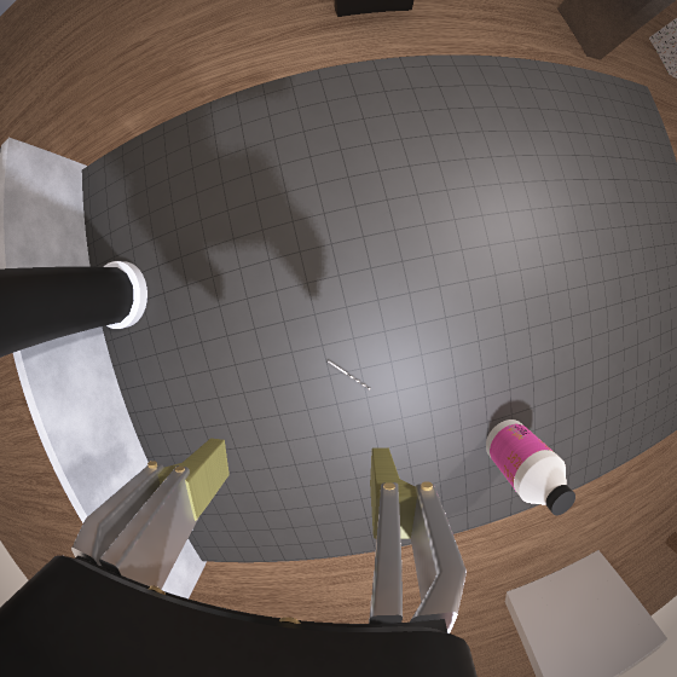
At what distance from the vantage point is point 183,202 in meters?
0.346

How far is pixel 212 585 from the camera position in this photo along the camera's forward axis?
1.367 meters

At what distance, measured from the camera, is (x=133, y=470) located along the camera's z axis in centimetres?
37.0

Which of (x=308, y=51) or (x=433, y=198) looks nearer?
(x=433, y=198)

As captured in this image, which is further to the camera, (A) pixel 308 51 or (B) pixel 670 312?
(A) pixel 308 51

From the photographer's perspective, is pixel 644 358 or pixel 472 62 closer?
pixel 472 62

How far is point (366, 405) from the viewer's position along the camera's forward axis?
379mm

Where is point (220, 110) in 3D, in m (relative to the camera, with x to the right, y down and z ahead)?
(-0.152, -0.294, 0.324)

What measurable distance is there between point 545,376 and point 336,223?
33.1cm

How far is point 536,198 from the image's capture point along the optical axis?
0.329m

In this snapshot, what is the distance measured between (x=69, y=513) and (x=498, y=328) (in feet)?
8.113

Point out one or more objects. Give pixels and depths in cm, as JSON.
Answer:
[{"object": "bottle", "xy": [530, 466], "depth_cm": 27.8}]

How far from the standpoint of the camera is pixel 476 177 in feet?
1.080

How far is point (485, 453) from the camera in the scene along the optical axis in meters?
0.386

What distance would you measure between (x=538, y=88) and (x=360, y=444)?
56.0 centimetres

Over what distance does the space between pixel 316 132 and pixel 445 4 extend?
1472 millimetres

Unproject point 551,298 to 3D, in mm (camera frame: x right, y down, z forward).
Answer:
(274, -52, 349)

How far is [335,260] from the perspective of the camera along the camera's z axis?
0.353 m
